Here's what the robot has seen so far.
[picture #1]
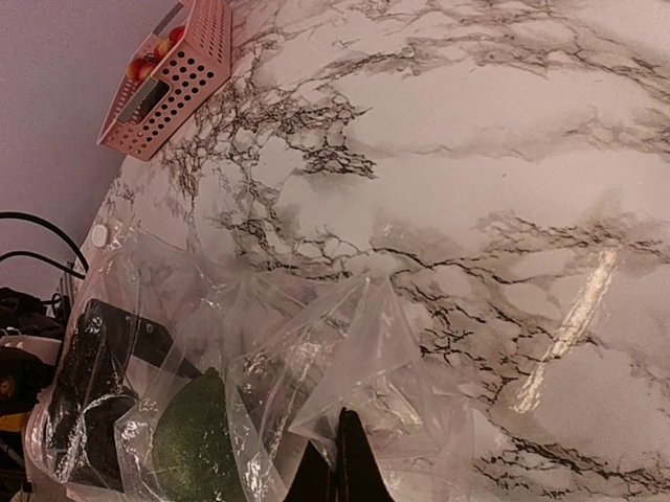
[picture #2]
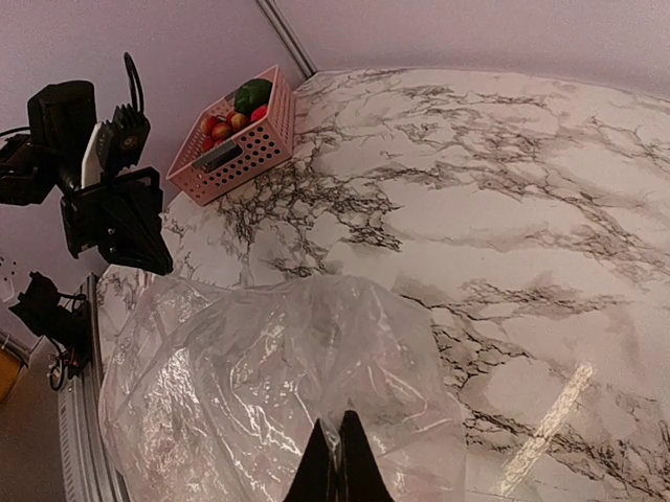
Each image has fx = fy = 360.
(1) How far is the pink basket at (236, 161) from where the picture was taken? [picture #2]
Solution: 539 millimeters
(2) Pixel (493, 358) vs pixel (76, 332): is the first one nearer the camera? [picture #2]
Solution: Yep
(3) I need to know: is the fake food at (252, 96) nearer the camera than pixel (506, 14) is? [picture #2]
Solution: Nope
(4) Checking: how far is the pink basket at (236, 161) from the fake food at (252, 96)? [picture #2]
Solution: 141 millimeters
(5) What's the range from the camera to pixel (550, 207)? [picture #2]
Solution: 267 millimeters
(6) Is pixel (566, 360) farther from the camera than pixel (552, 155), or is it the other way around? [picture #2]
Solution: Pixel (552, 155)
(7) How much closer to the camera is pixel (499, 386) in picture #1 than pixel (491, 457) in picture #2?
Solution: 46 millimeters
